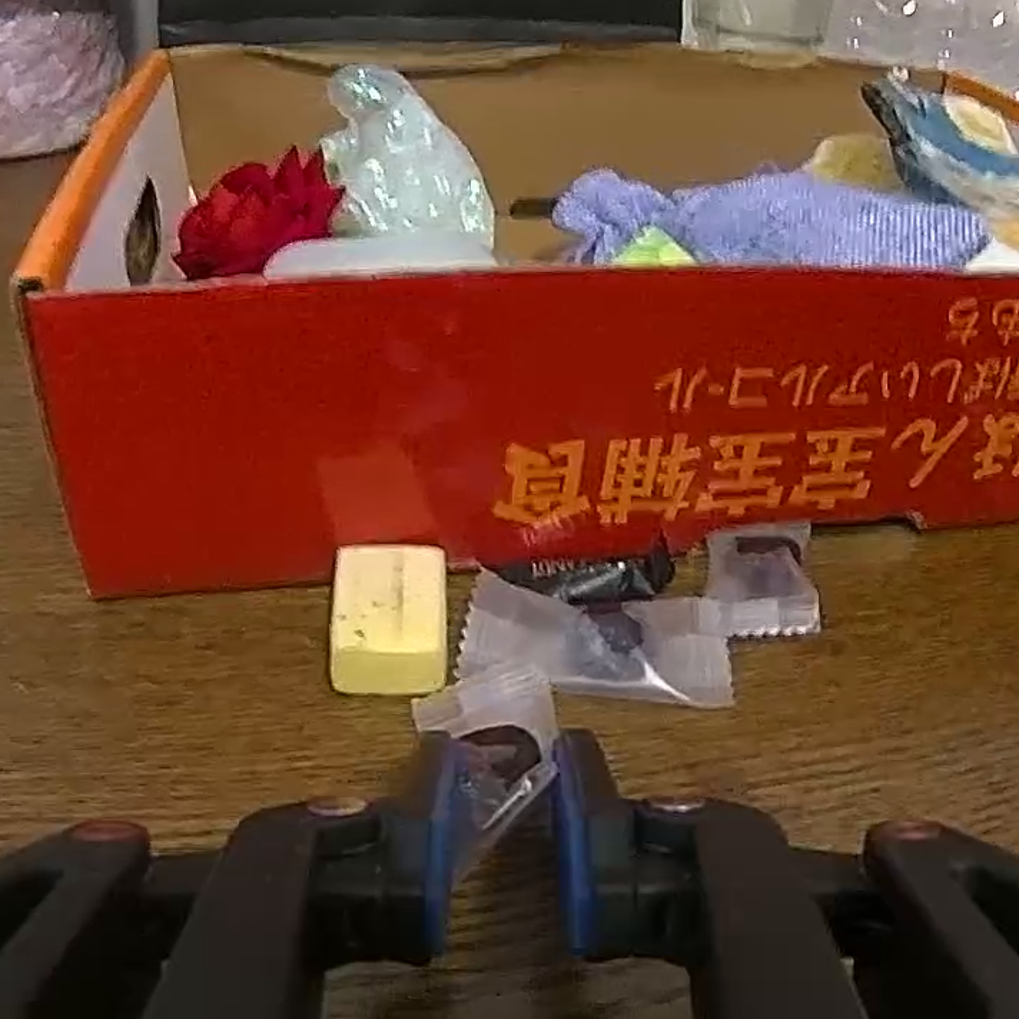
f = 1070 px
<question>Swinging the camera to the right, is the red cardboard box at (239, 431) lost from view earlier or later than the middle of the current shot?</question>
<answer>Earlier.</answer>
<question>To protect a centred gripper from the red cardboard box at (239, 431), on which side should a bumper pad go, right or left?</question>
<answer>Left.</answer>
